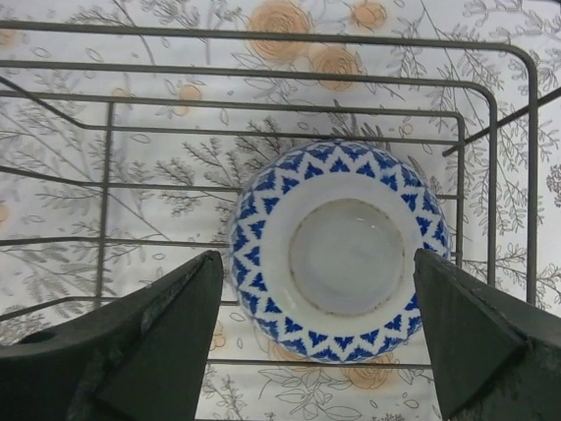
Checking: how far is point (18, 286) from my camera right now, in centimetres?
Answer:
Around 25.9 centimetres.
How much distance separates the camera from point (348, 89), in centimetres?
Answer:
Around 25.2 centimetres.
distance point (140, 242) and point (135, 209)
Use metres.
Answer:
Around 0.020 metres.
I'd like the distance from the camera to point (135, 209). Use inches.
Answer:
Around 10.1 inches.
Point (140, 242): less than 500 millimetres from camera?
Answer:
Yes.
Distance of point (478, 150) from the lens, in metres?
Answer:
Around 0.246 metres.
